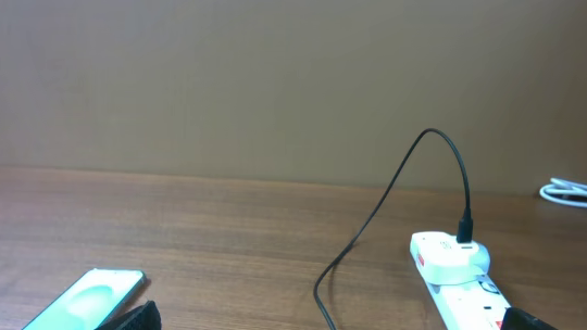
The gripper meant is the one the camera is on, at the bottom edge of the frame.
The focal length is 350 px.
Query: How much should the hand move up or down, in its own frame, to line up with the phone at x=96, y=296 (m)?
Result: It's 0.171 meters down in the gripper's frame.
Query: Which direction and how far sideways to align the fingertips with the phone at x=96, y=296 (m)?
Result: Probably 0.239 meters to the left.
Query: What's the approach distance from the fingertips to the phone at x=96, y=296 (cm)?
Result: Estimated 20.6 centimeters.
